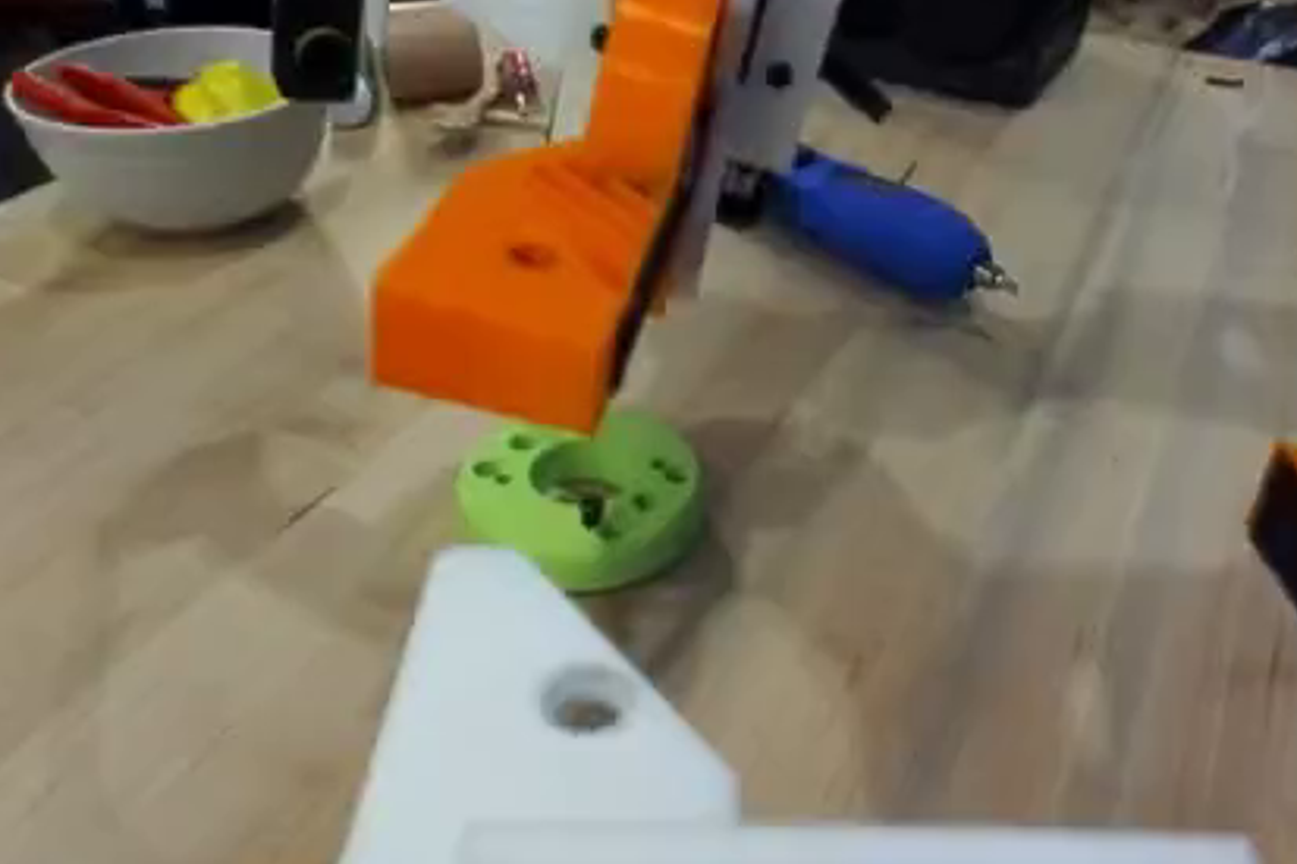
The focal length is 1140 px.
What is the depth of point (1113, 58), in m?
0.871
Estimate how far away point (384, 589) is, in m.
0.394
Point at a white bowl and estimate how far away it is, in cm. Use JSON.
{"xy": [193, 177], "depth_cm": 54.7}
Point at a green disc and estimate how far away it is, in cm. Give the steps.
Position in the image: (585, 501)
Edges: (467, 519), (701, 489)
Size in pixels = √((701 − 467)² + (519 − 489)²) = 236 px
Physical size ≈ 8.2 cm
Distance = focal length × physical size ÷ size in pixels = 1140 × 8.2 ÷ 236 = 39.6 cm
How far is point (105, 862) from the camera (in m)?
0.308
